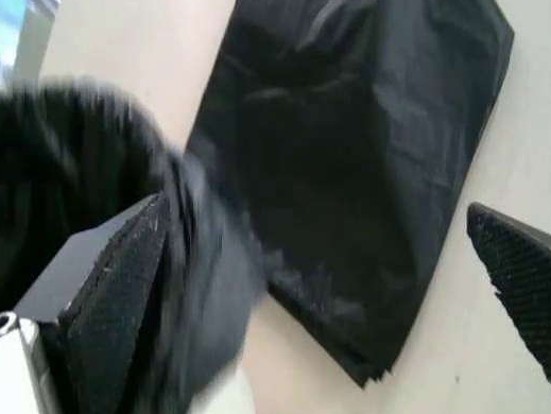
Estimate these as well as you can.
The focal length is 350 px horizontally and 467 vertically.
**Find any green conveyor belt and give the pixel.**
not found

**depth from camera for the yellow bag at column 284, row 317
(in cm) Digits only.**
not visible

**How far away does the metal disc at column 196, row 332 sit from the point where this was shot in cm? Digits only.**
not found

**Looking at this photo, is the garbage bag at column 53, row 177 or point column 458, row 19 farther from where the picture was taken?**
point column 458, row 19

